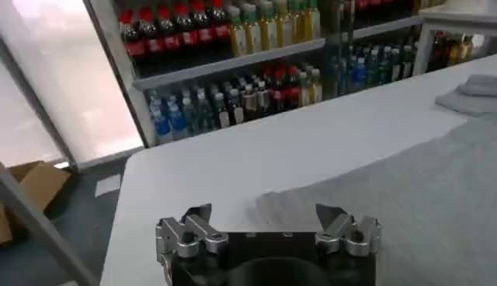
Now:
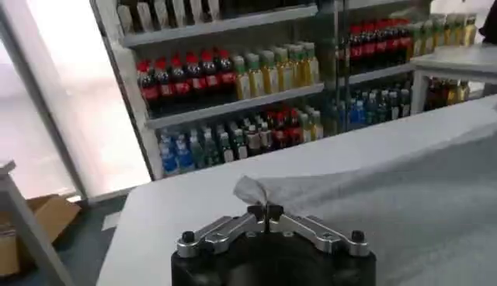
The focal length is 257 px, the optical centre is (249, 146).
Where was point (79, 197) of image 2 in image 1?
[67, 163]
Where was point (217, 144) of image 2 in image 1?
[211, 105]
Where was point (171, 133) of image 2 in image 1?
[161, 94]
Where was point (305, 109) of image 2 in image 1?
[304, 67]
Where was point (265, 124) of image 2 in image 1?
[263, 84]
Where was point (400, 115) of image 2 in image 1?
[401, 73]
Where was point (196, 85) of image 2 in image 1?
[187, 40]
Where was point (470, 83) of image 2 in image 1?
[475, 39]
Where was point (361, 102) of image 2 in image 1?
[362, 60]
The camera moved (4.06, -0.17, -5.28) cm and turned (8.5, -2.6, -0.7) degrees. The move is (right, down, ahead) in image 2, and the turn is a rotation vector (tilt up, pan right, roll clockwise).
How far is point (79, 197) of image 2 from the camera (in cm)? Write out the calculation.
In image 1: (67, 163)
Lens distortion: small
Corrected for the turn = (67, 163) rotated by (-8.5, 2.6, 0.7) degrees = (80, 199)
Parallax in y = 199 - 197 = 2 px, too small to triangulate
Estimated depth ~ 179.7 cm
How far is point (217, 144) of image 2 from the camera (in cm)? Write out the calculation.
In image 1: (211, 105)
Lens distortion: small
Corrected for the turn = (211, 105) rotated by (-8.5, 2.6, 0.7) degrees = (224, 143)
Parallax in x = 224 - 217 = 7 px, too small to triangulate
Estimated depth ~ 131.7 cm
